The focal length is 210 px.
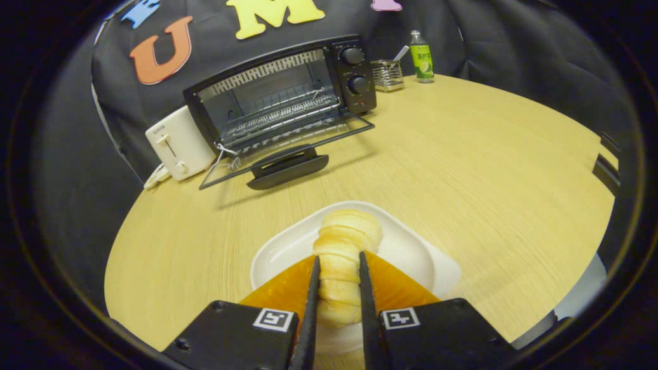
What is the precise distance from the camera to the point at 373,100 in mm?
367

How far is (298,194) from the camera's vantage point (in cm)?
24.5

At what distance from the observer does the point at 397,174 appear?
0.731ft

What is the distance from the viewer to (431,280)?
11.8cm

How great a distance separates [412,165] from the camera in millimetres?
227

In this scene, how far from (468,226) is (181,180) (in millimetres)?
547

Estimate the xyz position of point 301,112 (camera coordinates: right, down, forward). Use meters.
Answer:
(-0.058, -0.168, 0.391)

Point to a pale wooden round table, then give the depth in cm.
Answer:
[469,153], 21.3 cm

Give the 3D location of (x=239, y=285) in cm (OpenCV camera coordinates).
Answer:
(-8.5, 11.0, 15.7)

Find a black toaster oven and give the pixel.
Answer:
(284, 93)

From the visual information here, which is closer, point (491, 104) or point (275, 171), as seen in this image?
point (275, 171)

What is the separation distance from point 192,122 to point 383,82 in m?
0.490

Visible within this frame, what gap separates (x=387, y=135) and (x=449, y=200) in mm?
173

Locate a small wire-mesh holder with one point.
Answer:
(387, 75)

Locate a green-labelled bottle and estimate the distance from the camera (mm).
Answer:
(420,57), 452 mm

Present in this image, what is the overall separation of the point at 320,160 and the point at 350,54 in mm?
229

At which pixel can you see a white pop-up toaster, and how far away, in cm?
(180,143), 32.9 cm

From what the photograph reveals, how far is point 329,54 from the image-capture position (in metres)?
0.286

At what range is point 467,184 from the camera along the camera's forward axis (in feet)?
0.581

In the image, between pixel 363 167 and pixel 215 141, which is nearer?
pixel 363 167

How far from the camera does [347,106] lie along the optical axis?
1.188ft

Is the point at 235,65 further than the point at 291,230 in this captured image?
Yes

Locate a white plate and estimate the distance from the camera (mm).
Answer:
[416,249], 144 mm
